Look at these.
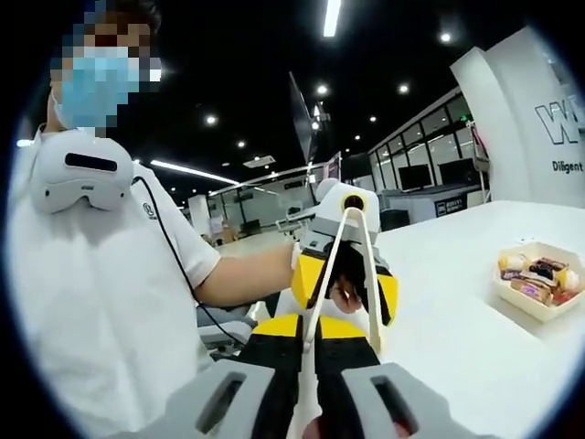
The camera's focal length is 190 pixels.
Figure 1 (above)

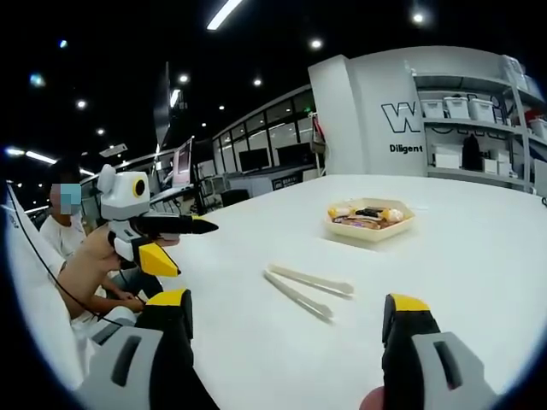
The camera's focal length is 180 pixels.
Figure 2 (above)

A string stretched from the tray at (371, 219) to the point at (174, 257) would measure 0.457 meters.
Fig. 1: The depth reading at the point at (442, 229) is 0.536 meters.
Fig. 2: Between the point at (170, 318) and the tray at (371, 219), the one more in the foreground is the point at (170, 318).
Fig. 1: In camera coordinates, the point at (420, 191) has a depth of 2.313 meters.
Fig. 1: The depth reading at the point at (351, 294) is 0.201 meters.
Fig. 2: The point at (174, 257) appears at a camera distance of 0.367 meters.
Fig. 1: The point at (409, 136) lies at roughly 3.818 meters from the camera.
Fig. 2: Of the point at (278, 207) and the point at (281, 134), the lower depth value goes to the point at (278, 207).
